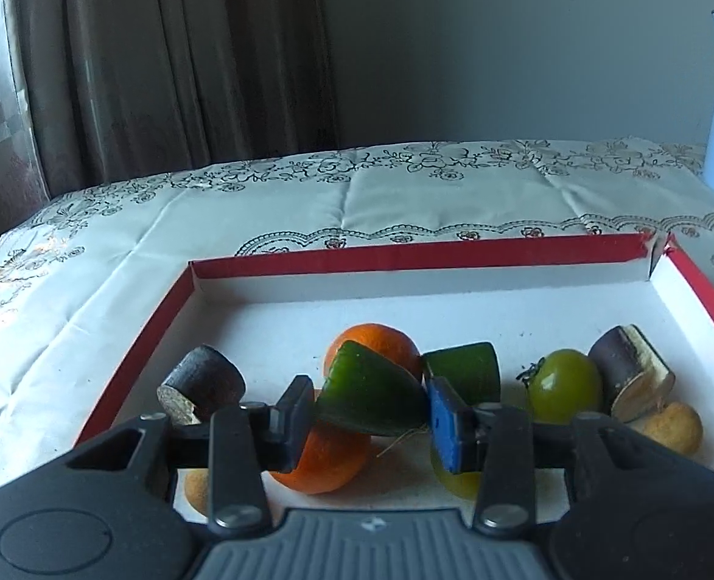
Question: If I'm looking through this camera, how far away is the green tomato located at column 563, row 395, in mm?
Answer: That's 176 mm.

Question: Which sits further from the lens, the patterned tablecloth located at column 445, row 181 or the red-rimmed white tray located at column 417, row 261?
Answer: The patterned tablecloth is further.

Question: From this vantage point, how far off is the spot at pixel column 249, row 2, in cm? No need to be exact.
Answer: Estimated at 93 cm.

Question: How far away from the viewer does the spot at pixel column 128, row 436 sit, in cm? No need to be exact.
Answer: The spot at pixel column 128, row 436 sits about 9 cm away.

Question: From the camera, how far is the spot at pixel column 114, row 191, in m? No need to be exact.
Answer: That's 0.57 m.

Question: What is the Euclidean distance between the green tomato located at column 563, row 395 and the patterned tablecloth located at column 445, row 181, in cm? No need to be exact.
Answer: 31 cm

